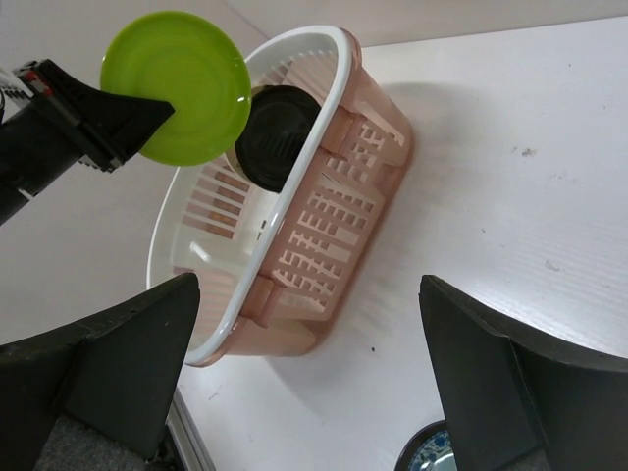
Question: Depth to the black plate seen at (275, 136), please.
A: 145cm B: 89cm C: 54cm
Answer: C: 54cm

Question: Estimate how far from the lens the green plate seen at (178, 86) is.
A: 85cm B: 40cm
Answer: B: 40cm

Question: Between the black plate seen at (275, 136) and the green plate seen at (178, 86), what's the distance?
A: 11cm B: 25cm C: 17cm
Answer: C: 17cm

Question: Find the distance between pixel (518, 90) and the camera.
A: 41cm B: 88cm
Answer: A: 41cm

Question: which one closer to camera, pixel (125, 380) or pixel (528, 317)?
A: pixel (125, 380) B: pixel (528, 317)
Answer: A: pixel (125, 380)

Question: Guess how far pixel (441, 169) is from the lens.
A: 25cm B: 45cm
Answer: B: 45cm

